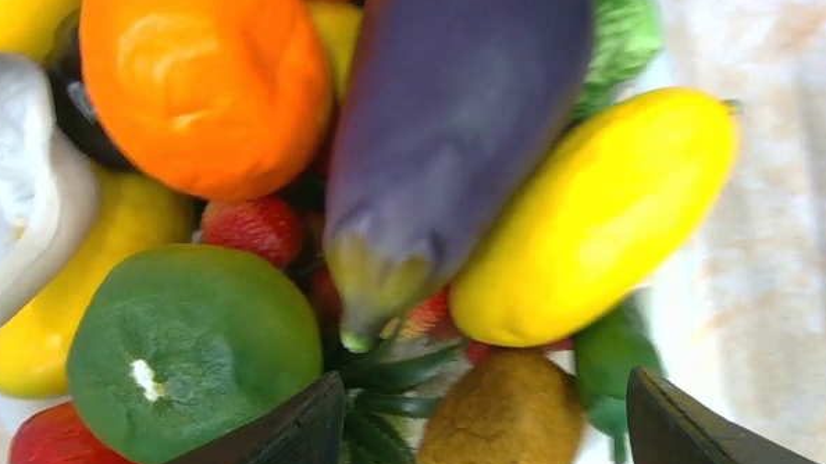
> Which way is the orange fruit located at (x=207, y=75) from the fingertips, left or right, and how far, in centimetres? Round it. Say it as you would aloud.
Left eight centimetres.
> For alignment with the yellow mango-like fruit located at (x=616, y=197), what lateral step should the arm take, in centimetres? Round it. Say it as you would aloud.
Right four centimetres.
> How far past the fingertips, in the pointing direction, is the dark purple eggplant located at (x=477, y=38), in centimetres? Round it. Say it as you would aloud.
Nine centimetres.
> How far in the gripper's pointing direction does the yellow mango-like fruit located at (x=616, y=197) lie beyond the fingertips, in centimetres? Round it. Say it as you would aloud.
Seven centimetres.
